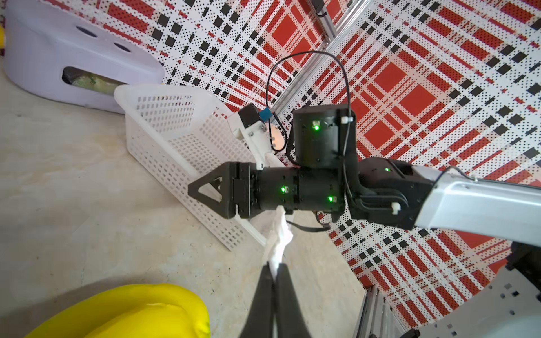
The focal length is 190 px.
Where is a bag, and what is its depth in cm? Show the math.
Pixel: (278, 234)
Edge pixels: (266, 240), (287, 245)
Span in pixels = √((287 - 266)² + (245 - 240)²) = 22 px
Real span ≈ 1.1 cm
Distance from the camera = focal length × real span / span in pixels = 190 × 1.1 / 22 = 9.5 cm
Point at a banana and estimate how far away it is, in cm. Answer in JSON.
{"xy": [131, 310], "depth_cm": 17.7}
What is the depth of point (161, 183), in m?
0.356
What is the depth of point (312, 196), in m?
0.235
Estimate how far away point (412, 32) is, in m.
0.609
